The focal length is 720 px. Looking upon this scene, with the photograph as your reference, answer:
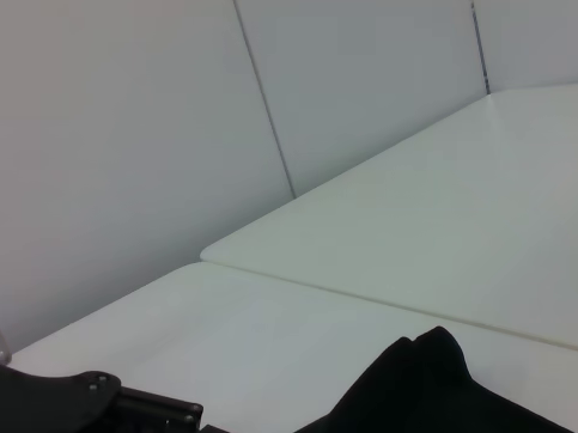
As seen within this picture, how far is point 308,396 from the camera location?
0.485 meters

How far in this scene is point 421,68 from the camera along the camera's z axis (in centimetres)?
104.2

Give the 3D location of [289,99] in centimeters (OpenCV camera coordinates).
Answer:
(0.0, -15.0, 93.2)

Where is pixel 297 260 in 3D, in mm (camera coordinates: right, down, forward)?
(8, 44, 726)

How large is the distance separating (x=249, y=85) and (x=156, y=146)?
0.143m

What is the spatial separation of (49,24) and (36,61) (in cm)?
4.1

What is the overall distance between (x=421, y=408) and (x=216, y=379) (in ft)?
0.632

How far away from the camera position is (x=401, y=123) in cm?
104.0

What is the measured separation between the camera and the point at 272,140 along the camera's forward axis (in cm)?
92.7

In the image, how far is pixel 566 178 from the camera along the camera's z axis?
28.07 inches

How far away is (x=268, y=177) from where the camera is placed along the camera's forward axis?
932 millimetres

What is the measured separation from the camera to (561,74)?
1.025 metres

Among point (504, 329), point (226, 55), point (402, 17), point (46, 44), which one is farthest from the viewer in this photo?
point (402, 17)

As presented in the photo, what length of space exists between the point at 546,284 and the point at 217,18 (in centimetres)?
51.5

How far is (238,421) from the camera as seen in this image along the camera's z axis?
482mm

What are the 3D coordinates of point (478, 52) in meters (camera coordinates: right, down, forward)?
(0.283, -0.247, 1.091)

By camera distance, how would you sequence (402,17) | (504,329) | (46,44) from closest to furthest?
1. (504,329)
2. (46,44)
3. (402,17)

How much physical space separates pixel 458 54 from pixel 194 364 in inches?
27.26

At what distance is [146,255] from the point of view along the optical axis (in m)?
0.857

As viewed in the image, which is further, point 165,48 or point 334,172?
point 334,172

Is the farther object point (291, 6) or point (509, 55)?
point (509, 55)

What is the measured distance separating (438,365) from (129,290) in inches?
19.89

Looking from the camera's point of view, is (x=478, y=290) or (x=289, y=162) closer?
(x=478, y=290)
